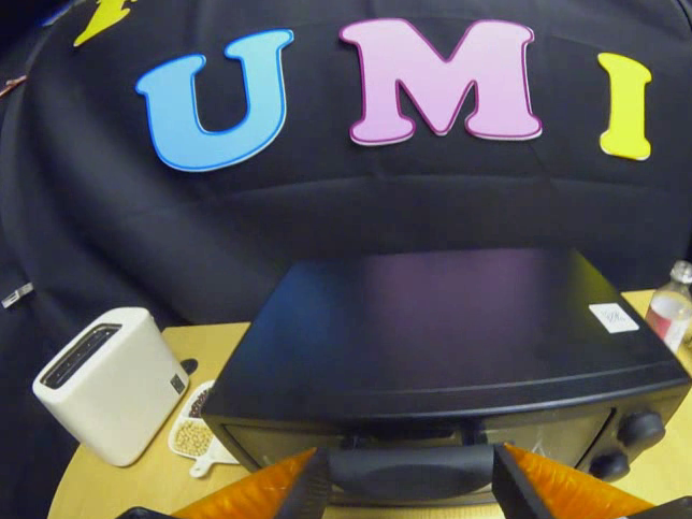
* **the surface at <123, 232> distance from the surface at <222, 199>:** 30 centimetres.
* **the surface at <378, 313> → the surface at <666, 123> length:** 93 centimetres.
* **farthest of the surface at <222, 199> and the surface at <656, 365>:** The surface at <222, 199>.
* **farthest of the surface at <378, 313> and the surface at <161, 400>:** The surface at <161, 400>.
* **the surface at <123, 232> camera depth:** 75 centimetres.
